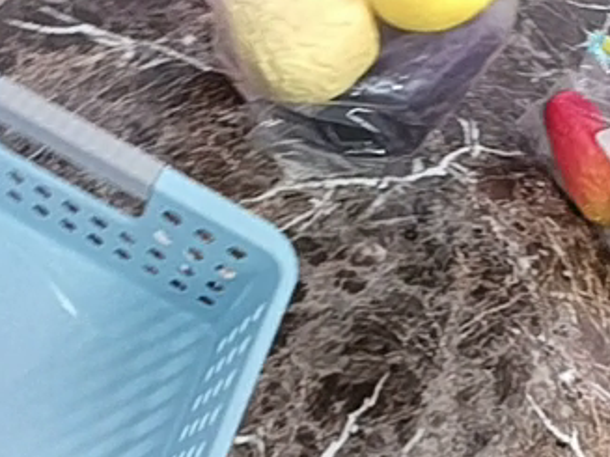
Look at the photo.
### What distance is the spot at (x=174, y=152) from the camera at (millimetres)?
348 millimetres

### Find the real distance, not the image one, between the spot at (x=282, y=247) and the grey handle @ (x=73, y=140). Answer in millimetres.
91 millimetres

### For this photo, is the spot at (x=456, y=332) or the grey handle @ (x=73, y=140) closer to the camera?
the grey handle @ (x=73, y=140)

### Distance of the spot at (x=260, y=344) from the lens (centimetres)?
22.5 centimetres

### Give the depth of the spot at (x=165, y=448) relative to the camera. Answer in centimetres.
27.0 centimetres

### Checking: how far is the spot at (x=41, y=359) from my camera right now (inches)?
10.6 inches

